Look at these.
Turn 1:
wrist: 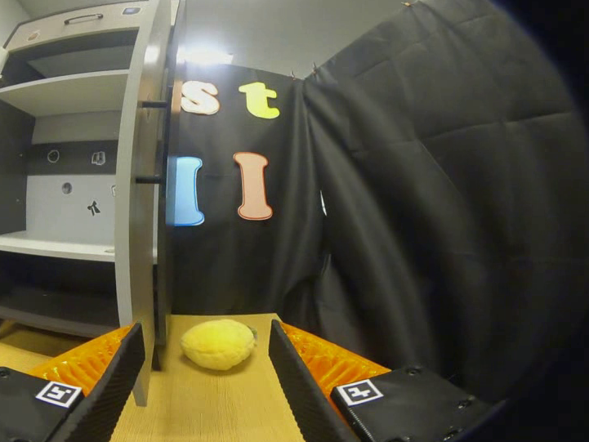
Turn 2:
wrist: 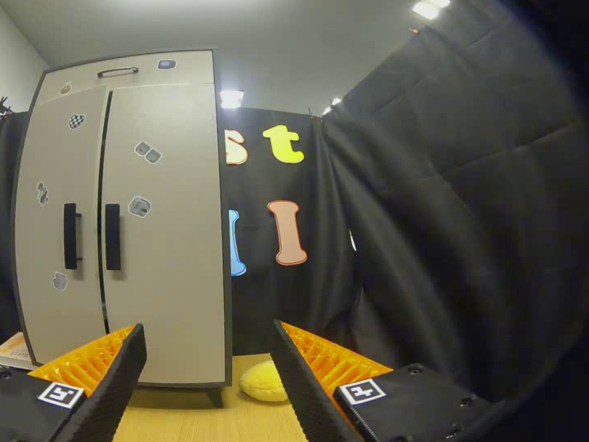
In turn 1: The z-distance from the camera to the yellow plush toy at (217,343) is 547 mm.
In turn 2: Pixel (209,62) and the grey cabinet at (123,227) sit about 557 mm from each other.
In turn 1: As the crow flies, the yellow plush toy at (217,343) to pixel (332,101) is 1218 mm.
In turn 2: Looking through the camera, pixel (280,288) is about 1098 mm away.
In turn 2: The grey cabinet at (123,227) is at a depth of 434 mm.
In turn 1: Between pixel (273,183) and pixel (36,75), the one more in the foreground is pixel (36,75).
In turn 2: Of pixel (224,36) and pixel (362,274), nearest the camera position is pixel (362,274).
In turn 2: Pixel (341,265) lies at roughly 1231 mm from the camera.
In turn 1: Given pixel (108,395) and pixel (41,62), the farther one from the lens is pixel (41,62).
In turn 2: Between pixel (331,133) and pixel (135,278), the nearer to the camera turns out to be pixel (135,278).
